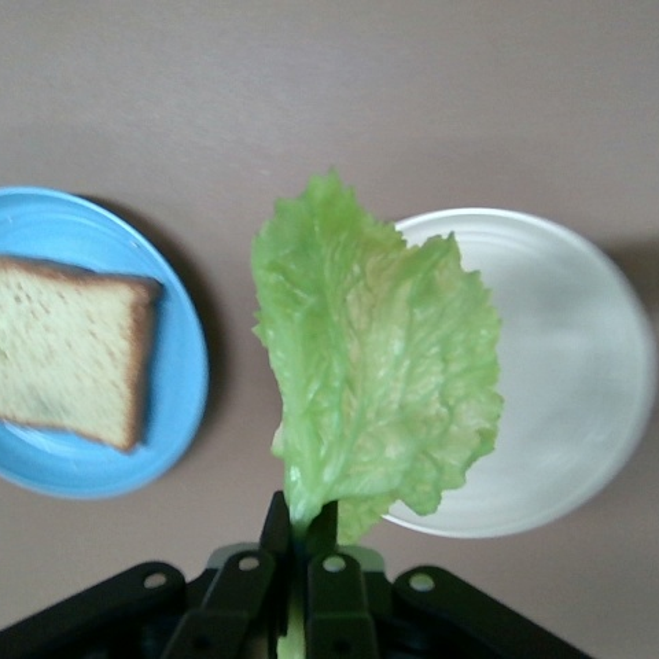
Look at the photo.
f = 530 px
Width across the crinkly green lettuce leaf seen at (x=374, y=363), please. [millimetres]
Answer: 65mm
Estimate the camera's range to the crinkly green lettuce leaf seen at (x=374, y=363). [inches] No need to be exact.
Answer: 6in
